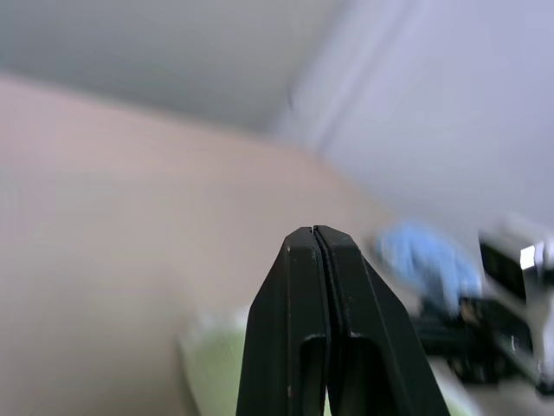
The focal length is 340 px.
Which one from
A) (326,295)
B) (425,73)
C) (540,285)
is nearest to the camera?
(326,295)

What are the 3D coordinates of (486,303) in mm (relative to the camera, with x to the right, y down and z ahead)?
(141, 64, 227)

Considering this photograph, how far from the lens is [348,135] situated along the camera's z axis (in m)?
0.853

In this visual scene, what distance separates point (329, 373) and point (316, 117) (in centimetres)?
85.7

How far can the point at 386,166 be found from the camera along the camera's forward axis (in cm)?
83.3

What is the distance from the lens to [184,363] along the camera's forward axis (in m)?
0.193

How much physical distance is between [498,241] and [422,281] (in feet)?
0.808

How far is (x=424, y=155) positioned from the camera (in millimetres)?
803

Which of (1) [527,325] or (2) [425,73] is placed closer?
(1) [527,325]

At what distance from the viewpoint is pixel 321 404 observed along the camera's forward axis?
0.207 ft

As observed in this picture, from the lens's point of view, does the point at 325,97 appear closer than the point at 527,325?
No

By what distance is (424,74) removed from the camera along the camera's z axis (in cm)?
79.0

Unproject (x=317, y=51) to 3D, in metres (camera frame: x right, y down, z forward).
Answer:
(0.101, -0.398, 0.856)

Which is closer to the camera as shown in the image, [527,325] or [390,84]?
[527,325]

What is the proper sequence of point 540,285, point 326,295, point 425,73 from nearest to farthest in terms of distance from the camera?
point 326,295 < point 540,285 < point 425,73

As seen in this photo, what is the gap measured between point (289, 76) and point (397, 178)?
367mm

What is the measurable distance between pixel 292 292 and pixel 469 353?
21.5cm

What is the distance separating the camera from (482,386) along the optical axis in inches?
8.79

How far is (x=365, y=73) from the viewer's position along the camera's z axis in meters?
0.823

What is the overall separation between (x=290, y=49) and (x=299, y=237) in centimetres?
82.0

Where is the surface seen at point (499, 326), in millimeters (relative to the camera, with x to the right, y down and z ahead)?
(141, 75, 215)

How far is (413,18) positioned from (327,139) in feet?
1.102

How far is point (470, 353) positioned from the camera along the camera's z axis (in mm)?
221
